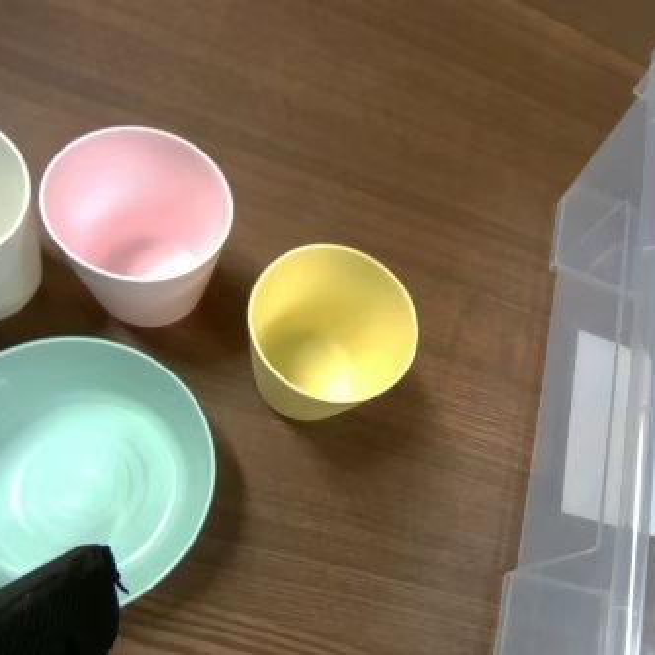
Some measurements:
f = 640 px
<question>If the image were wrongly displayed as its mirror image, which way would one look from the pink cup seen at [135, 202] to find the yellow cup seen at [335, 329], left or right?</question>
<answer>left</answer>
<question>If the arm picks up the yellow cup seen at [335, 329] and sets it down on the pink cup seen at [135, 202], is its sideways motion in the image rightward?</question>
<answer>no</answer>
<question>Which of the pink cup seen at [135, 202] or the yellow cup seen at [335, 329] has the larger y coordinate if y increases downward in the image?</question>
<answer>the yellow cup</answer>
